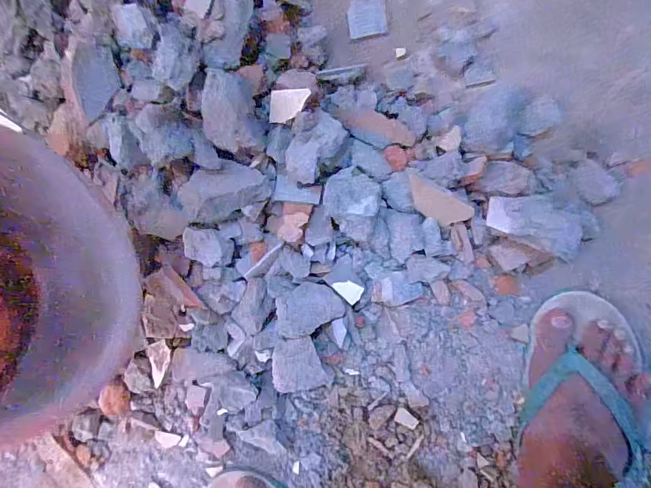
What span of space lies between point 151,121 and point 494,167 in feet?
1.103

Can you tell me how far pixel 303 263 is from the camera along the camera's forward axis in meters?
0.452

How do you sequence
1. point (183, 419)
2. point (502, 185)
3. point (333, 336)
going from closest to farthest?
point (502, 185) < point (333, 336) < point (183, 419)

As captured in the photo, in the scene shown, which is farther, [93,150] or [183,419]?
[183,419]

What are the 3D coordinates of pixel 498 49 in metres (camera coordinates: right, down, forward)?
(0.181, -0.204, 0.429)

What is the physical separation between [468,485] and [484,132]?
1.270ft

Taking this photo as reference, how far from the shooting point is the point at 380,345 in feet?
1.524

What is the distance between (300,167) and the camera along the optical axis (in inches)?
16.12

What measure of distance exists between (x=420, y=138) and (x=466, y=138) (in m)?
0.047

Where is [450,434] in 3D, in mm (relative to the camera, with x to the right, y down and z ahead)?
(143, 217, 466)

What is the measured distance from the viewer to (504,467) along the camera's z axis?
450 mm

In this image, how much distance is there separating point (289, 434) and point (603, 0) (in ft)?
1.898

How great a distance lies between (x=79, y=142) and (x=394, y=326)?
0.394 metres

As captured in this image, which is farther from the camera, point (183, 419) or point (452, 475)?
point (183, 419)

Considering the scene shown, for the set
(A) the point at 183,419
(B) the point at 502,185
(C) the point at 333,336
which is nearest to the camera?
(B) the point at 502,185

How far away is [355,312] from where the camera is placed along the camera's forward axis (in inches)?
18.17

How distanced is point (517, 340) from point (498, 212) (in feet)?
0.480

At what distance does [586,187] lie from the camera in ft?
1.396

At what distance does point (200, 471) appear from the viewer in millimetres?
511

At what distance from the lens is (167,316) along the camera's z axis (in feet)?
1.576

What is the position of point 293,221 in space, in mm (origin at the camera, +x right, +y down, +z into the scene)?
(-33, -23, 420)

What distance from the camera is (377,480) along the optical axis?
0.482 m
